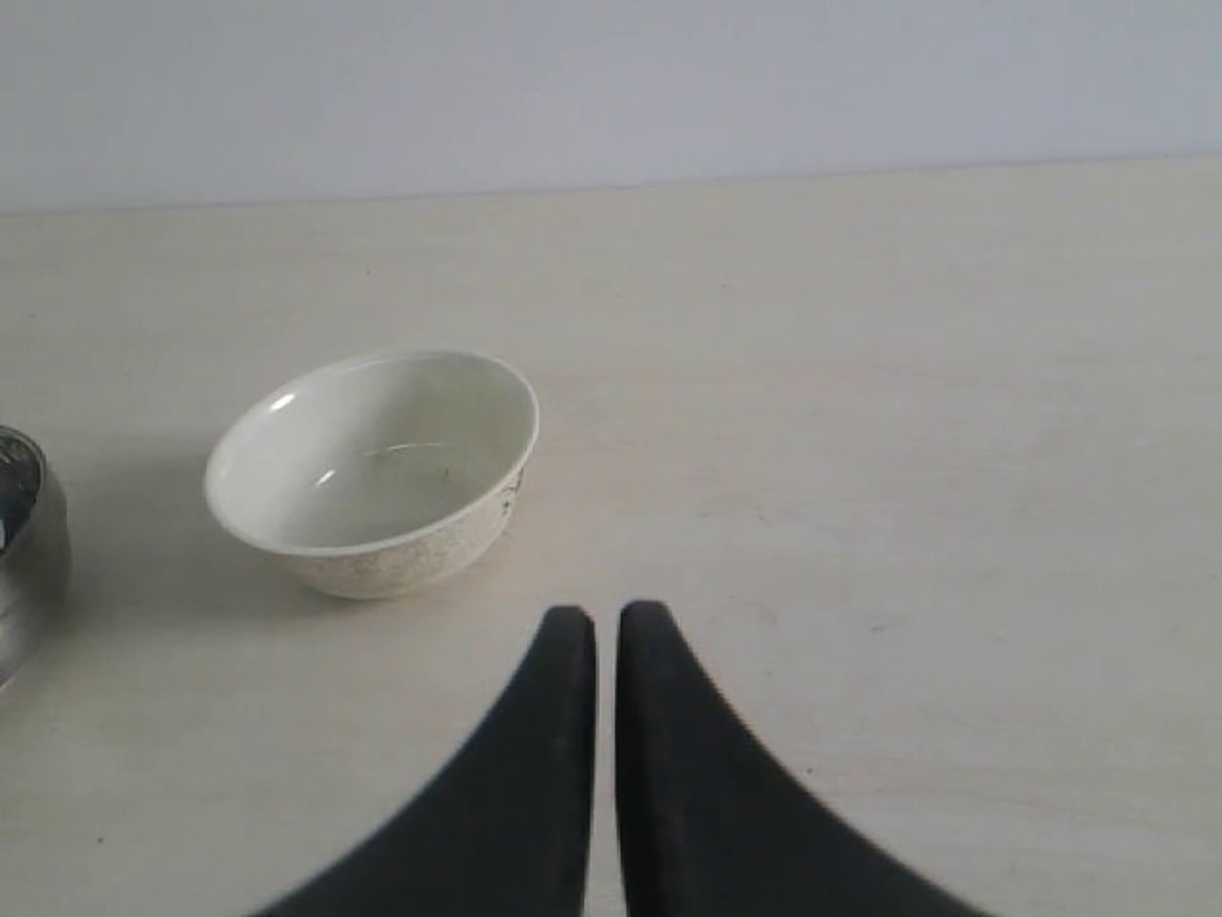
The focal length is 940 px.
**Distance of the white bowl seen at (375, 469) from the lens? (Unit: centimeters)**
Approximately 41.4cm

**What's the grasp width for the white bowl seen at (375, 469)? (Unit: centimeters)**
Approximately 11.7cm

